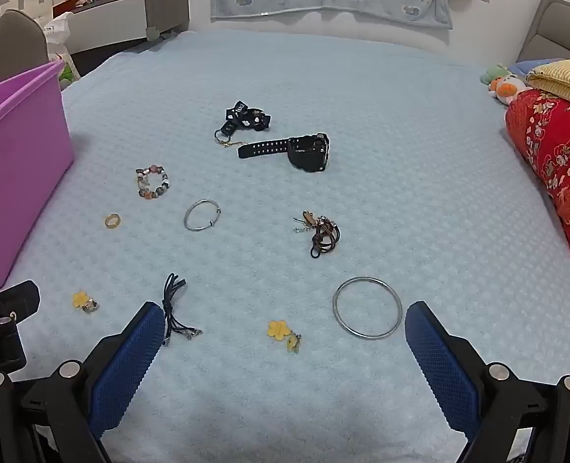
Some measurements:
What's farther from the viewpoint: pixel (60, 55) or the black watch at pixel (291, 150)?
Pixel (60, 55)

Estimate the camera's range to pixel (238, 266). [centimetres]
About 31.7 centimetres

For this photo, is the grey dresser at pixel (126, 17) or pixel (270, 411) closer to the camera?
Pixel (270, 411)

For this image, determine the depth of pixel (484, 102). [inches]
About 31.6 inches

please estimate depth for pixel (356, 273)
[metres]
About 0.320 metres

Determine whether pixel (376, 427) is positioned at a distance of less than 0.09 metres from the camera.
No

